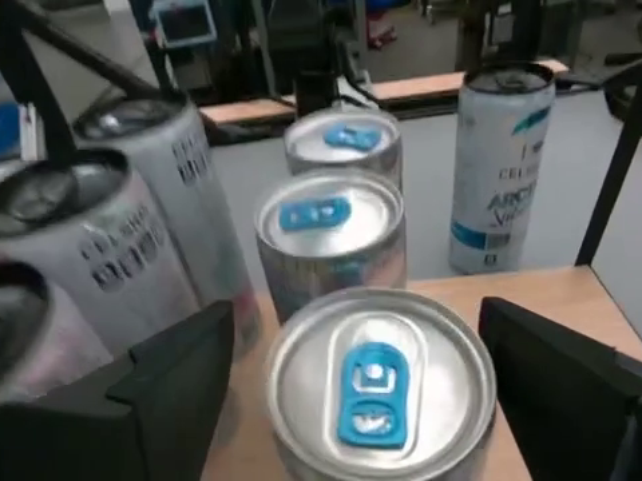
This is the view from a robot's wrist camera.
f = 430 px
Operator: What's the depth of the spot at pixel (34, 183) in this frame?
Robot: About 15 cm.
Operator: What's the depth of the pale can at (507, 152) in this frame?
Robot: About 28 cm.
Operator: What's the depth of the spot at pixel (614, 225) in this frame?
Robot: About 39 cm.
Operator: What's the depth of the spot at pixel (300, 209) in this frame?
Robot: About 15 cm.
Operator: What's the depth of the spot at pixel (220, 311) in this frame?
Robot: About 9 cm.
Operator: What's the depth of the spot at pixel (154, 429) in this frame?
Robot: About 6 cm.
